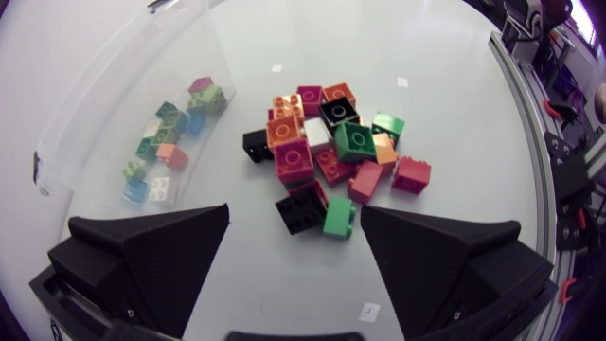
the black brick at (301, 211) - width (centimetres)	3.5
range to the green brick at (339, 218) (centimetres)	16.7
